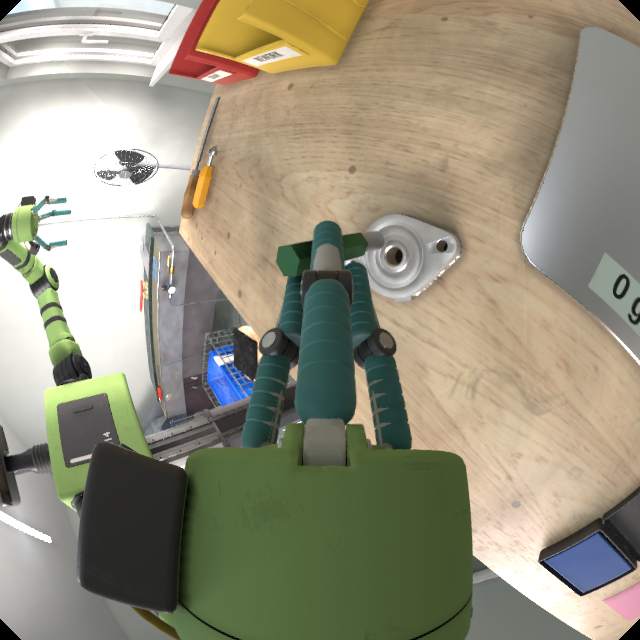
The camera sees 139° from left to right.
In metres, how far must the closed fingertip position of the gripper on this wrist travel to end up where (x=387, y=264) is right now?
0.079

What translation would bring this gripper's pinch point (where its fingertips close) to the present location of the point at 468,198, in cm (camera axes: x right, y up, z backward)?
(10.2, 6.3, -2.3)

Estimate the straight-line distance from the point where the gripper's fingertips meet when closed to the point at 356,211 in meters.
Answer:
0.121

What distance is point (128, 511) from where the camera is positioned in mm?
31

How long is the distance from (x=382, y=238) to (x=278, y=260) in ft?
0.274

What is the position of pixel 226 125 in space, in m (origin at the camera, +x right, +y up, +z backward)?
(-0.169, 0.351, -0.365)

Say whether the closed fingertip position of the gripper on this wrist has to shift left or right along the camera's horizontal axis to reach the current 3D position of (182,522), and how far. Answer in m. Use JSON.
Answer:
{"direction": "left", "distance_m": 0.032}

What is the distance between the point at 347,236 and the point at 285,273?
4.6cm

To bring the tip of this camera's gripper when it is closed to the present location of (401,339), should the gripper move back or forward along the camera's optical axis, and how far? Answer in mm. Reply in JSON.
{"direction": "forward", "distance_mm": 82}

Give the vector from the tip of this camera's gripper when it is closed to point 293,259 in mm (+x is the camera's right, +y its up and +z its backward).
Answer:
(-16, 4, 13)

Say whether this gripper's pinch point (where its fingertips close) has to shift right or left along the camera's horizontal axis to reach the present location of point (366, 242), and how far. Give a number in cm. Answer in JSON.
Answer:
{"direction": "right", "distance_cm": 2.5}

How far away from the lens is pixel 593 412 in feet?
0.340

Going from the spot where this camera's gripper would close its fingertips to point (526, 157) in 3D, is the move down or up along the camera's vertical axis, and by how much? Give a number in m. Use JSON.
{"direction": "up", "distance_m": 0.086}

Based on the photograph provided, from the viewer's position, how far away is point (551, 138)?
0.097m

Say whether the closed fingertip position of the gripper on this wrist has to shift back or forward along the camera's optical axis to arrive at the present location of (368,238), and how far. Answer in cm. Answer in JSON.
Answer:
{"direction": "forward", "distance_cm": 2.9}

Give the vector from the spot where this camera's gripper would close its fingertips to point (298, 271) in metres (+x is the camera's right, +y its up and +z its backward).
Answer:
(-0.014, -0.001, 0.011)

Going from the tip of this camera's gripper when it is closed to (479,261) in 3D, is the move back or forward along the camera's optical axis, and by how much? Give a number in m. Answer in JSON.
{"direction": "forward", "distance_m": 0.027}

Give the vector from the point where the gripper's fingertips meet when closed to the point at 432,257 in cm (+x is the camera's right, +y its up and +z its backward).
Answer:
(7.3, 1.9, -3.5)

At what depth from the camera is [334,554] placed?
0.029 m
